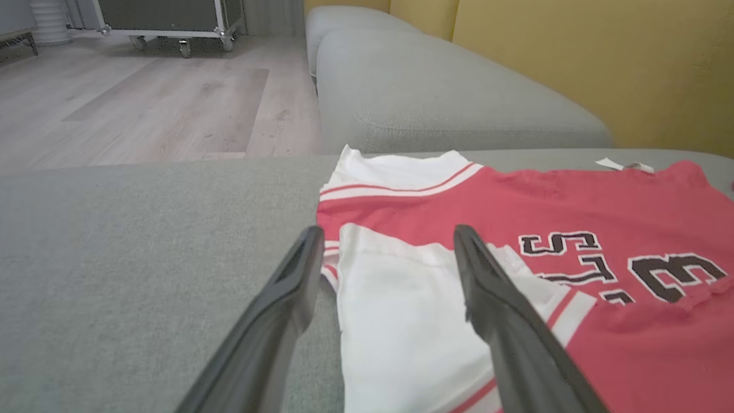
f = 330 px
Tell me which of the point at column 70, row 221 and the point at column 85, row 354 sits nearer to the lens. Tell me briefly.
That would be the point at column 85, row 354.
Please verify whether the lens is less than 0.07 meters from the point at column 76, row 309. Return a boolean.
False
What's the camera depth reading for the point at column 382, row 382? Tell me briefly.
Around 0.13 meters.
how far is it the point at column 572, row 335 to the point at column 76, row 309
Tell me briefly.
The distance is about 0.26 meters.
